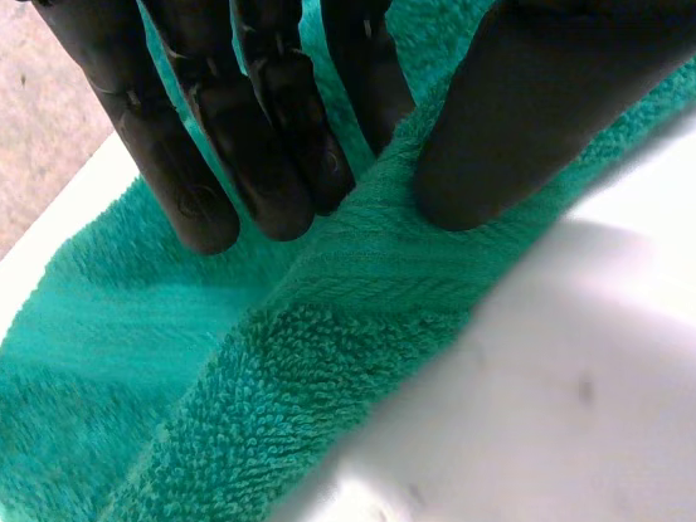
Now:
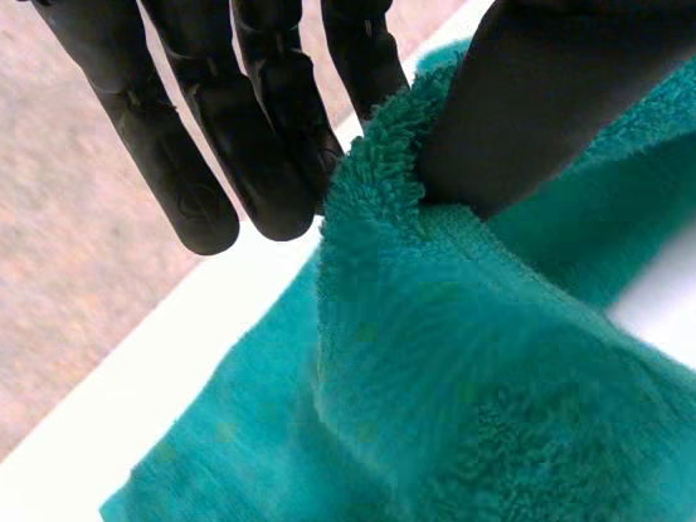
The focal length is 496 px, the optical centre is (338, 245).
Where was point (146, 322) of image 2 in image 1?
[74, 179]
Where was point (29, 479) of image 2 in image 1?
out of view
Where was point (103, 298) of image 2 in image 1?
[22, 155]
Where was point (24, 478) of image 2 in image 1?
out of view
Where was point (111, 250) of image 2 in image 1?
[21, 100]
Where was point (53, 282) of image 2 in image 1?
out of view
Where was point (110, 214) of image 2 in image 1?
[13, 58]
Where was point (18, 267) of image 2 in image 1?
out of view
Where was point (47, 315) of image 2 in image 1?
out of view
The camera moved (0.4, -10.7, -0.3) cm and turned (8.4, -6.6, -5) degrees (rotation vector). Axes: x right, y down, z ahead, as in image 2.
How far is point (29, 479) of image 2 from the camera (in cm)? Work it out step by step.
Same point in image 1: out of view, so can't triangulate
Depth by eye ≈ 47.2 cm
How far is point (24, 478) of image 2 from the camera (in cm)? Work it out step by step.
Same point in image 1: out of view, so can't triangulate
Depth by eye ≈ 48.4 cm
